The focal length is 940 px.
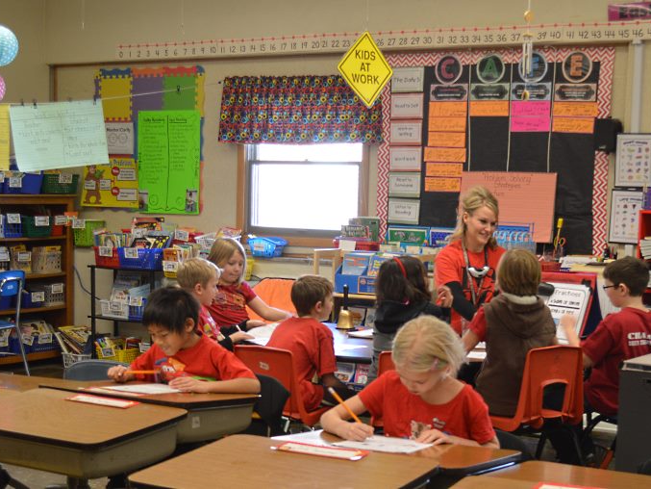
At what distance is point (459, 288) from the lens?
186 inches

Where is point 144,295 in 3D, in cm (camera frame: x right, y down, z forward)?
(-152, 43, 784)

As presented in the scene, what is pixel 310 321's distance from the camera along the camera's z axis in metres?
4.44

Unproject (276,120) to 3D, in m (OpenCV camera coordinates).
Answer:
(-0.41, -1.03, 7.85)

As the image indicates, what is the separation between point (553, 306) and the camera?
558 centimetres

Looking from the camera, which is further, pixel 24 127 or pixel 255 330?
pixel 24 127

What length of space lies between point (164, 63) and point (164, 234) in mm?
1615

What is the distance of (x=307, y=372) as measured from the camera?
4.41m

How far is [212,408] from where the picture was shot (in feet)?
10.4

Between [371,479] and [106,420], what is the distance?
951mm

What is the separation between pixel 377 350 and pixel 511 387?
2.14 ft

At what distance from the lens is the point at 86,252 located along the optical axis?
8.73 m

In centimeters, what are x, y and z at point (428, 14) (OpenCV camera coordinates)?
(79, -176, 731)

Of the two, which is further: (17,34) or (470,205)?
(17,34)

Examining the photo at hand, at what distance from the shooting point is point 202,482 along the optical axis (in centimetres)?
222

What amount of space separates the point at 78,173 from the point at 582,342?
542 centimetres

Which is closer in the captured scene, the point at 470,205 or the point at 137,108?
the point at 470,205

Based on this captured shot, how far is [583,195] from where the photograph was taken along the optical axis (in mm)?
6978

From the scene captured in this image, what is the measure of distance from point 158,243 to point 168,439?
16.4 ft

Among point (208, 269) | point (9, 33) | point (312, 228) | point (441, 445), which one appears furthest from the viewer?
point (312, 228)

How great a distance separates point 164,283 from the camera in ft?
26.3

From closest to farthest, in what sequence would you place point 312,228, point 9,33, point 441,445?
1. point 441,445
2. point 9,33
3. point 312,228

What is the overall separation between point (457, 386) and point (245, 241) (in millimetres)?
5205
